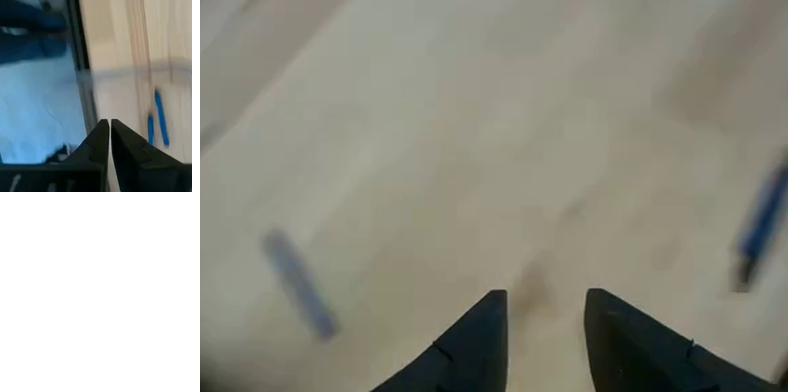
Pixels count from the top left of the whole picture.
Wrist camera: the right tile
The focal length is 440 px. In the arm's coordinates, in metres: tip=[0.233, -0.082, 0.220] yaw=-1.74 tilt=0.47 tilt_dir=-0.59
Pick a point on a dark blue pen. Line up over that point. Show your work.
Dark blue pen: pixel (769, 221)
Where the gripper would land: (457, 286)
Offset right in the picture ≈ 0.274 m
Offset up in the picture ≈ 0.055 m
Picture right, in the arm's axes = (cos(yaw), sin(yaw)) = (cos(-1.74), sin(-1.74)) = (-0.168, -0.986)
Picture up, in the arm's axes = (-sin(yaw), cos(yaw)) = (0.986, -0.168)
Move = offset right · picture right + offset up · picture up = 0.274 · (-0.168, -0.986) + 0.055 · (0.986, -0.168) = (0.008, -0.279) m
Target = tip + move = (0.233, -0.082) + (0.008, -0.279) = (0.241, -0.361) m
Length of the move = √(0.008² + (-0.279)²) = 0.279 m
Lined up before moving (within 0.02 m)? 0.279 ≥ 0.02, so no
